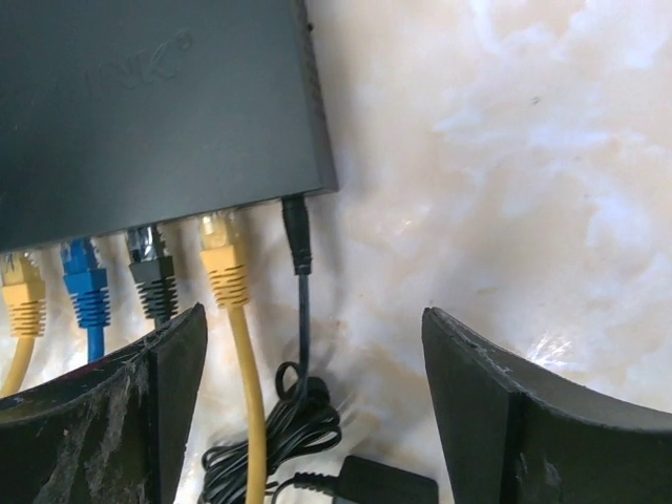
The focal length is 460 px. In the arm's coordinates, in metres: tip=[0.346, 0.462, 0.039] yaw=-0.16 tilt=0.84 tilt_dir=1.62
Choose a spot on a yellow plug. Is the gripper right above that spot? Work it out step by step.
Yellow plug: pixel (23, 293)
Going straight down, the gripper lands at: (323, 310)
Offset right in the picture ≈ -0.118 m
Offset up in the picture ≈ 0.004 m
Picture right, in the arm's axes = (cos(yaw), sin(yaw)) = (cos(-0.16), sin(-0.16)) = (0.987, -0.159)
Picture up, in the arm's axes = (-sin(yaw), cos(yaw)) = (0.159, 0.987)
Move = offset right × picture right + offset up × picture up = -0.118 × (0.987, -0.159) + 0.004 × (0.159, 0.987) = (-0.116, 0.023) m
Target = tip + move = (0.346, 0.462) + (-0.116, 0.023) = (0.230, 0.485) m
Length of the move = √((-0.116)² + 0.023²) = 0.118 m
Lined up (within 0.02 m)? 0.118 ≥ 0.02, so no
